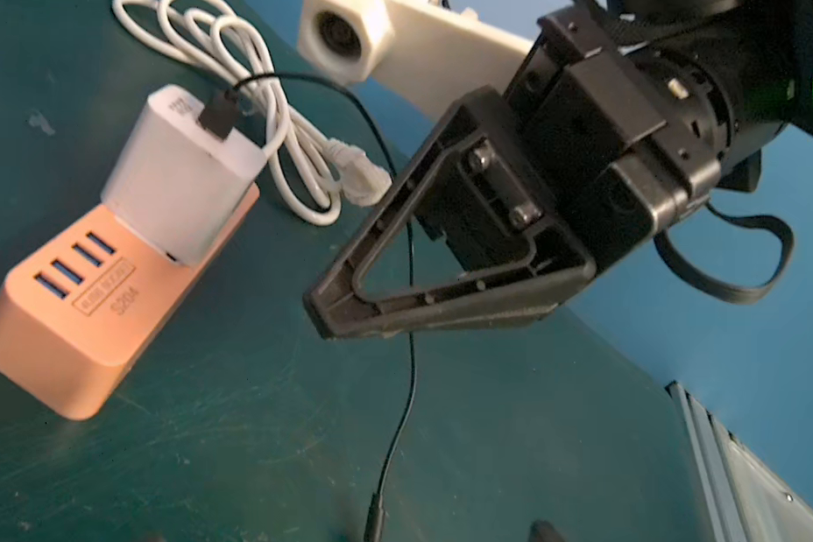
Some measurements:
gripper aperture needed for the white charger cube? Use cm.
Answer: 4.8
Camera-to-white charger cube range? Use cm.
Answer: 22.8
